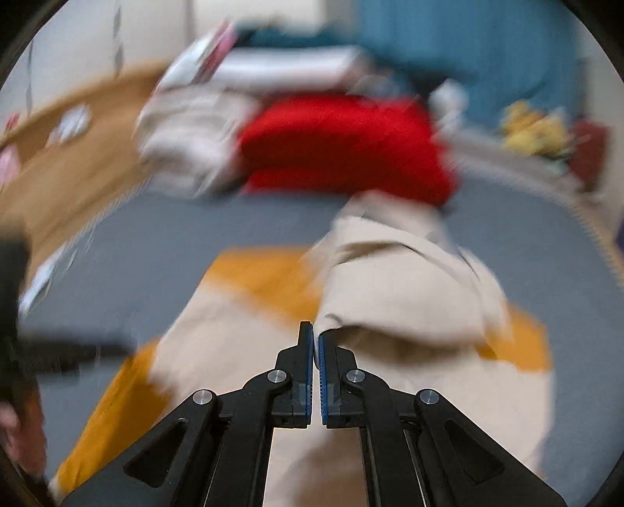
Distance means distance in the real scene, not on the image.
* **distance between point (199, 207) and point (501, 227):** 85.4 cm
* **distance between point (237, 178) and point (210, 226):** 23.1 cm
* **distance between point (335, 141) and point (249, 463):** 55.0 cm
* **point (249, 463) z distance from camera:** 4.3 cm
